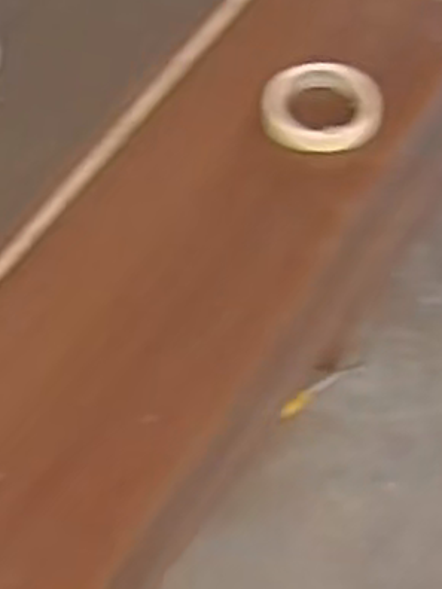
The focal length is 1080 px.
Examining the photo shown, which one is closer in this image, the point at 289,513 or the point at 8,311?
the point at 8,311

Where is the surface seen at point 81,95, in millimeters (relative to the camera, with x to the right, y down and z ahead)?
(-134, -192, 1051)

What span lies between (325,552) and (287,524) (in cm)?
6.1

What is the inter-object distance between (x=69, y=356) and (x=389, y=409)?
0.777 metres

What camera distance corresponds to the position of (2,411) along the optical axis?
817 millimetres

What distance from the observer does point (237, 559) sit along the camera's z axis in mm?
1391

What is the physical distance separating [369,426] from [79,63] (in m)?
0.694

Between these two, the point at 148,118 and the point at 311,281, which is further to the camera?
the point at 148,118

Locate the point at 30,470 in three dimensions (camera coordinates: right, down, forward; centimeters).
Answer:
(-13.8, 12.8, 79.7)

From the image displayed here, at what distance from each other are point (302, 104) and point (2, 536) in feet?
1.444

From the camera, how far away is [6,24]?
1.071 metres

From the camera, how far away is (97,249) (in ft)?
2.905

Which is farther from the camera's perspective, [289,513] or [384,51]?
[289,513]

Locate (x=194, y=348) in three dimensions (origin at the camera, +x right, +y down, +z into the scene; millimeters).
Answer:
(-20, 42, 838)

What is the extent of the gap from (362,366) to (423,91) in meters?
0.650

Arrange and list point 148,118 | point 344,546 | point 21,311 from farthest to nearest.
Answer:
point 344,546, point 148,118, point 21,311

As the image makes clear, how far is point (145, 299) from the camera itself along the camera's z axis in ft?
2.811

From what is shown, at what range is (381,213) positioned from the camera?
0.935 meters

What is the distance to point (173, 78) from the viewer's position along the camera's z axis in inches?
38.70

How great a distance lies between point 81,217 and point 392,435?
0.738 meters

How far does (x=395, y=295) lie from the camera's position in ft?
5.254

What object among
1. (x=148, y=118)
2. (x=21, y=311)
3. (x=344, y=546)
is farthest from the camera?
(x=344, y=546)

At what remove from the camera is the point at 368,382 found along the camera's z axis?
60.46 inches
